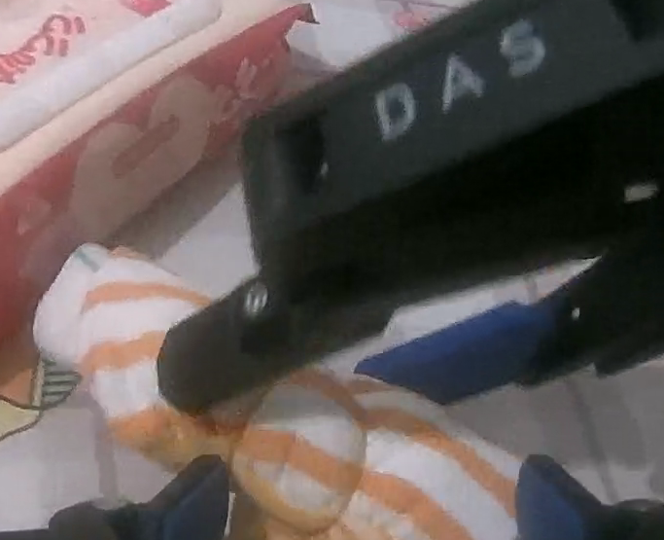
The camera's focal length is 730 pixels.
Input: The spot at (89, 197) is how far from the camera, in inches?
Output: 7.7
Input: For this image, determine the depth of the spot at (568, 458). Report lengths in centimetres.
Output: 22.0
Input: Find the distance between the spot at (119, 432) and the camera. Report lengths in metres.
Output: 0.167
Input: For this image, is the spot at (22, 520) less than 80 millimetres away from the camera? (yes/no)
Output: no
